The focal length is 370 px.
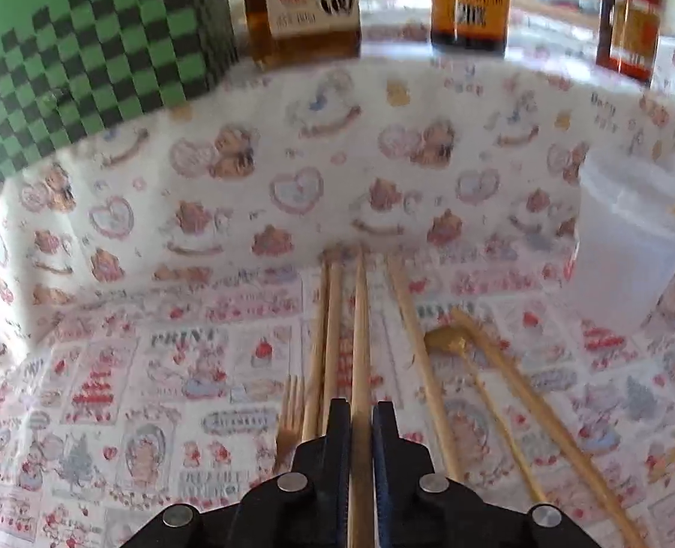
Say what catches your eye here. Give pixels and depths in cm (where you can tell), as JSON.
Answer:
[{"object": "fork", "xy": [290, 414], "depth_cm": 18.6}, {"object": "chopstick", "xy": [360, 372]}, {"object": "cup", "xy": [629, 240], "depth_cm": 16.2}, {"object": "tabletop", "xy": [131, 396], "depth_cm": 20.1}, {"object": "spoon", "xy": [446, 340], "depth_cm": 21.5}]

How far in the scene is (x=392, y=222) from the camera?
0.268 meters

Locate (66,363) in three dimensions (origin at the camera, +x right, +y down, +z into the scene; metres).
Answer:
(-0.215, 0.063, 0.227)

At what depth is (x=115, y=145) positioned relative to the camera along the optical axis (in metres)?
0.195

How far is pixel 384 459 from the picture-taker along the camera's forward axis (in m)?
0.084

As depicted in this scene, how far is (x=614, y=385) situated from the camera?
6.78 inches

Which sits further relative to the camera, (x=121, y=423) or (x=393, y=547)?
(x=121, y=423)

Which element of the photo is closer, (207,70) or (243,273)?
(207,70)

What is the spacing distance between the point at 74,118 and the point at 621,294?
351 millimetres

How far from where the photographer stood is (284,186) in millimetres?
237

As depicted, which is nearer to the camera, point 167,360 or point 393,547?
point 393,547

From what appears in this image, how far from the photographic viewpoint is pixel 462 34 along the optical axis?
21.6 centimetres

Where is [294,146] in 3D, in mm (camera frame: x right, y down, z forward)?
(-27, -81, 222)

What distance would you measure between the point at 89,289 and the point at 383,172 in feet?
0.819

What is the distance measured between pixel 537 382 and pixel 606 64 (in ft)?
1.038

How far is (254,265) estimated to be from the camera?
0.270 meters

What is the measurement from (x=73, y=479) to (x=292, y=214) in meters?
0.227

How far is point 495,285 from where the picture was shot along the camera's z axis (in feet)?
0.819
